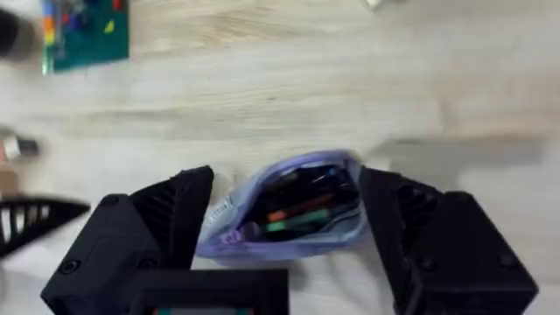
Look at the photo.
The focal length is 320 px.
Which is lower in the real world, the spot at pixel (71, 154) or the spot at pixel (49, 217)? spot at pixel (71, 154)
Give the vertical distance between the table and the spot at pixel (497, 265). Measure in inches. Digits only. 11.2
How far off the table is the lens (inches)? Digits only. 15.2
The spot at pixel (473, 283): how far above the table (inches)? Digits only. 11.5
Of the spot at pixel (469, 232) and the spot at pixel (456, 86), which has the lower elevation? spot at pixel (456, 86)
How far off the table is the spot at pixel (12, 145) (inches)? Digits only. 1.2
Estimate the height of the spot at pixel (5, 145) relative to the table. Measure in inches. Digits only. 1.3
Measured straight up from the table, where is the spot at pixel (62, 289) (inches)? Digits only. 12.7
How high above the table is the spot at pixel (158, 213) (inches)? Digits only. 11.3
